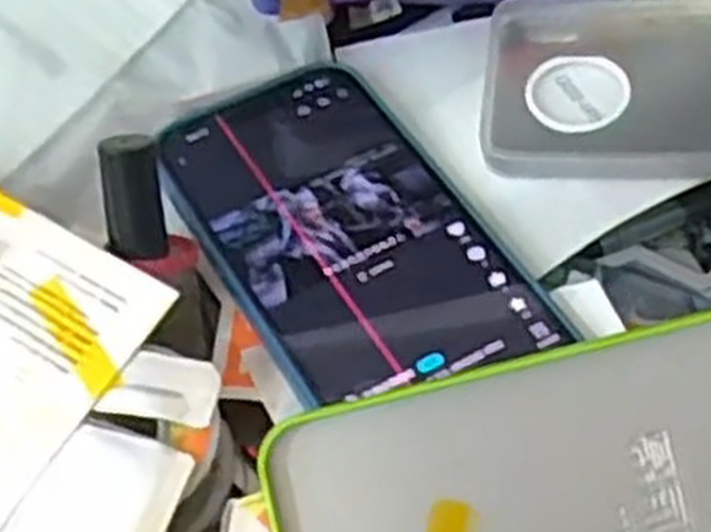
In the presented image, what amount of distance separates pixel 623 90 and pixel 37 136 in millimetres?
202

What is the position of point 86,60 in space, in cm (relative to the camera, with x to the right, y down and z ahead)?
(-9.4, -7.2, 40.6)

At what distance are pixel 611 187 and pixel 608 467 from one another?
11.4 centimetres

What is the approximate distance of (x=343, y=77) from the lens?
0.410 meters

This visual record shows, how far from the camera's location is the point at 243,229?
1.224ft

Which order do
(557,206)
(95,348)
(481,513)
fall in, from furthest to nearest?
(557,206) > (95,348) > (481,513)

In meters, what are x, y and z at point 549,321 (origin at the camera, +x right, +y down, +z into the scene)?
(0.059, 0.017, 0.347)

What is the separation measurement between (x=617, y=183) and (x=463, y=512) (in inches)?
5.43

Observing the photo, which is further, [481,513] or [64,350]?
[64,350]

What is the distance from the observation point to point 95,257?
349 mm

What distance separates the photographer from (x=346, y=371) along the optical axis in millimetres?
340

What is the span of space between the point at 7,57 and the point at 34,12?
19 mm

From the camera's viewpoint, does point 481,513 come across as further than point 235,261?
No

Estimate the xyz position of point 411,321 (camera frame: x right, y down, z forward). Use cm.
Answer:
(1.7, 1.7, 35.0)

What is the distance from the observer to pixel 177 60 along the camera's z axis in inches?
16.05

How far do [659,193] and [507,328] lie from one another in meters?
0.073

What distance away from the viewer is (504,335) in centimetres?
34.4

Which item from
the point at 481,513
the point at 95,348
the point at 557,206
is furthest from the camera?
the point at 557,206

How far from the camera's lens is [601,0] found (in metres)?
0.415

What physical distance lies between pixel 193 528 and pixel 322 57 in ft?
0.582

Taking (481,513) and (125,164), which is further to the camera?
(125,164)

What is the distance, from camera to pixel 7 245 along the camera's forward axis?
1.160 ft

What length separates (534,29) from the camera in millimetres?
422
